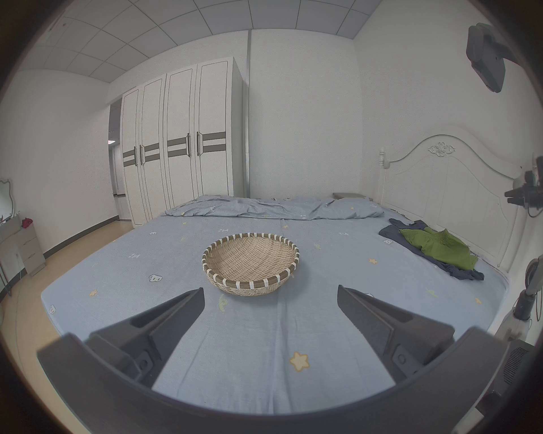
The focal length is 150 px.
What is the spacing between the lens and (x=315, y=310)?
296 mm

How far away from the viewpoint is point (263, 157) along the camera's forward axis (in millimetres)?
1803

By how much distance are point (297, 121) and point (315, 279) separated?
74.47 inches

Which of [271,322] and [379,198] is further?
[379,198]

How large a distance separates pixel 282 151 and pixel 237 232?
1442 millimetres

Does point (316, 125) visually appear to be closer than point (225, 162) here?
No

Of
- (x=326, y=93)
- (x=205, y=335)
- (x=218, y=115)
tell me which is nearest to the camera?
(x=205, y=335)

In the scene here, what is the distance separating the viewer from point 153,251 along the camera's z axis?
0.508 metres

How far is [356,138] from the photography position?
167.6 centimetres

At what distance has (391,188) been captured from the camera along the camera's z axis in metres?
1.144

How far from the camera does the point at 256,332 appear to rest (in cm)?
24.5

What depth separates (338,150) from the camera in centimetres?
174.2

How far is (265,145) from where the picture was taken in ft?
5.760

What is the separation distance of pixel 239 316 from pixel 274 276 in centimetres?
12.2

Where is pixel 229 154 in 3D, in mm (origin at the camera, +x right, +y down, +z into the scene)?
(-401, -610, 1316)

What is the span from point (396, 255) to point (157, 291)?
846 mm

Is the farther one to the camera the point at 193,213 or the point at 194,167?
the point at 194,167

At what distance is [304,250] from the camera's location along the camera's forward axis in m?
0.553

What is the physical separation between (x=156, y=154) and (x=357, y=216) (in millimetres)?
2021

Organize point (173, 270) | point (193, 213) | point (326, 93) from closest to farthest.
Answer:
1. point (173, 270)
2. point (193, 213)
3. point (326, 93)

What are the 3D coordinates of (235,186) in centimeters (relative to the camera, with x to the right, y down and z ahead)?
(-37.4, -32.5, 148.3)

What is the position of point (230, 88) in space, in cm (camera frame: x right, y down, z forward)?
(-38.7, -124.0, 110.0)
